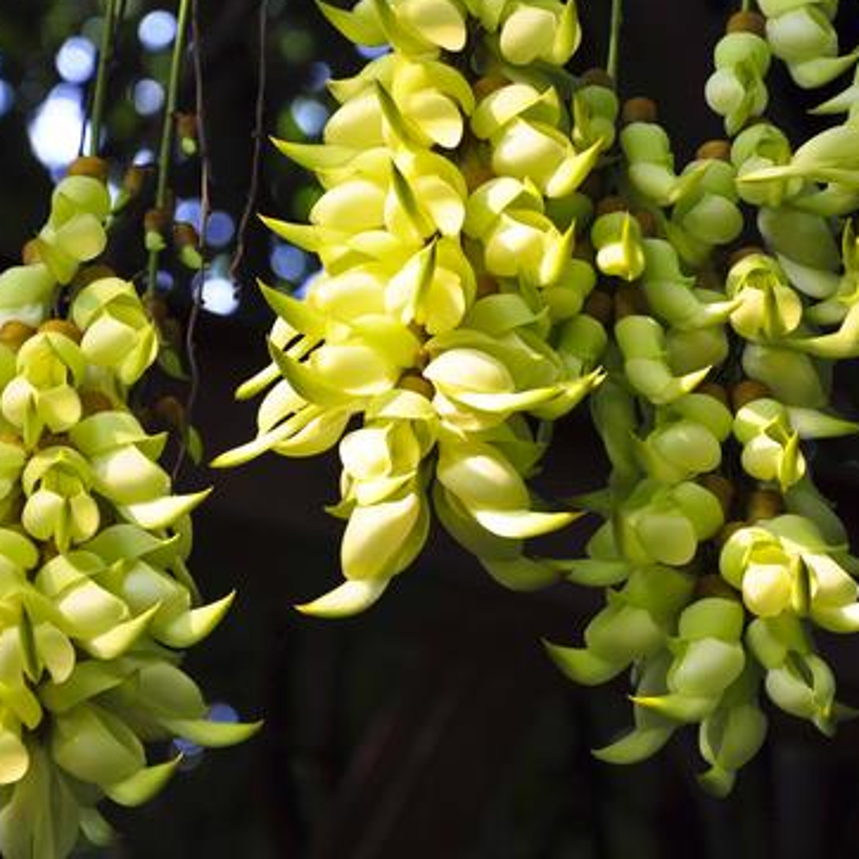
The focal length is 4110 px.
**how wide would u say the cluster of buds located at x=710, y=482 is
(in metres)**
0.11

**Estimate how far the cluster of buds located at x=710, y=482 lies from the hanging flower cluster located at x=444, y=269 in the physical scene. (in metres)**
0.15

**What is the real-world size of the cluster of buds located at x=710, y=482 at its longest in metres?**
0.27

